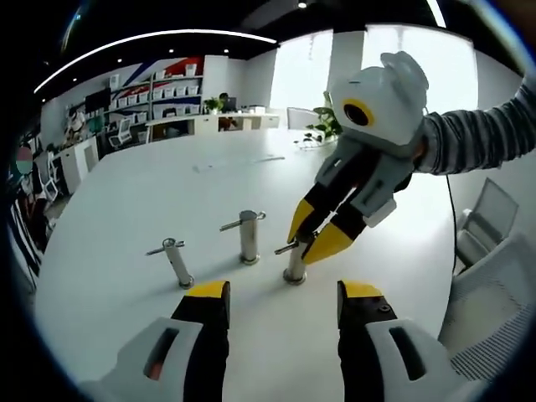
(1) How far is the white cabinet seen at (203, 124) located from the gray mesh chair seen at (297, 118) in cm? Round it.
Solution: 164
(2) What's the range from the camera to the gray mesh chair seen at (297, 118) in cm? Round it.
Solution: 163
